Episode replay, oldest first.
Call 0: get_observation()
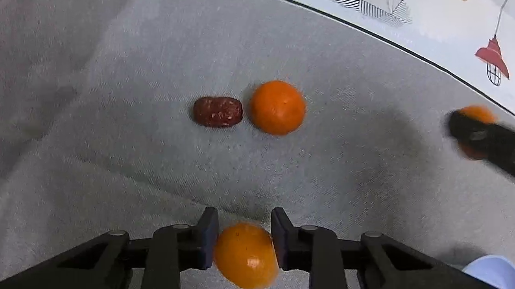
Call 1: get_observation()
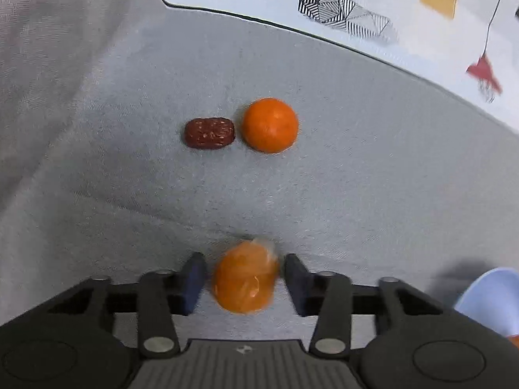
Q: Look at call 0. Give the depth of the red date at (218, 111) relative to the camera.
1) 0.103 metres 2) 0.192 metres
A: 2
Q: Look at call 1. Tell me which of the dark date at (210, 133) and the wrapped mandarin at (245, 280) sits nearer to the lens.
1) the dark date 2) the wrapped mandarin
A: 2
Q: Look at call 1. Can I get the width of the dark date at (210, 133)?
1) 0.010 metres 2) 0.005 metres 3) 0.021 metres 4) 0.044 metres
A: 3
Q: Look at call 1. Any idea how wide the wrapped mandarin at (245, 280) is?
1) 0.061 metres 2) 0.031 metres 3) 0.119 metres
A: 2
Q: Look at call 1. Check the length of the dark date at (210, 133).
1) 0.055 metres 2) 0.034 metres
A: 2
